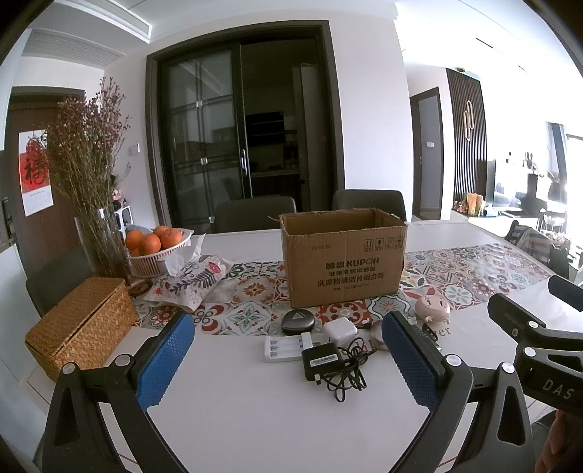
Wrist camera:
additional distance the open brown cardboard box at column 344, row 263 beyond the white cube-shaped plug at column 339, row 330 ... 7.4 centimeters.
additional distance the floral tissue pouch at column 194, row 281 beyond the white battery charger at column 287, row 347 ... 12.2 centimeters.
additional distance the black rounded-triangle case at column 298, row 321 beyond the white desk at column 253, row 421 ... 14.9 centimeters.
